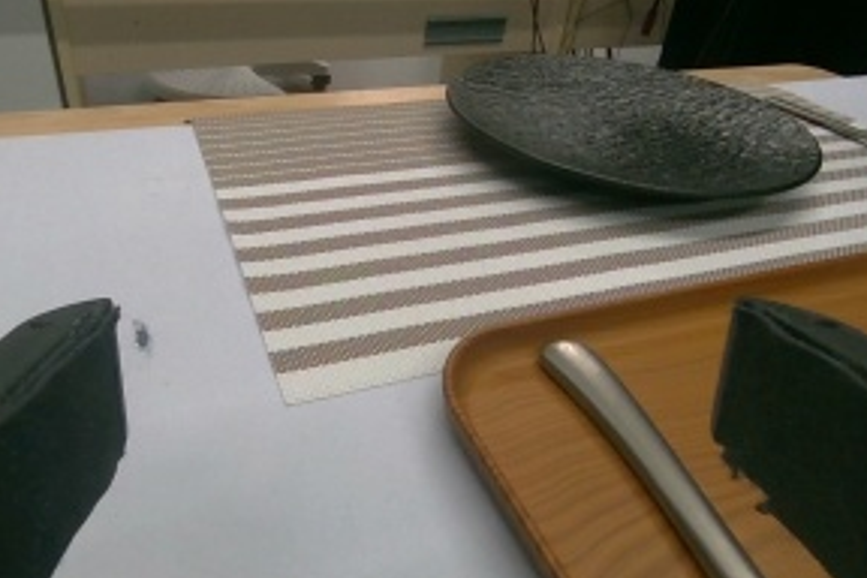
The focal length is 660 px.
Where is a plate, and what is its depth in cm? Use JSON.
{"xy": [639, 127], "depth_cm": 39.7}
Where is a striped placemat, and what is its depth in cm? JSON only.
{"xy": [404, 242], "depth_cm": 29.2}
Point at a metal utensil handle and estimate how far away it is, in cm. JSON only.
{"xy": [579, 368], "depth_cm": 21.6}
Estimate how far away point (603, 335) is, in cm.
23.8
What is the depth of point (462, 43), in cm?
156.1
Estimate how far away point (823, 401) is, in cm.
7.5
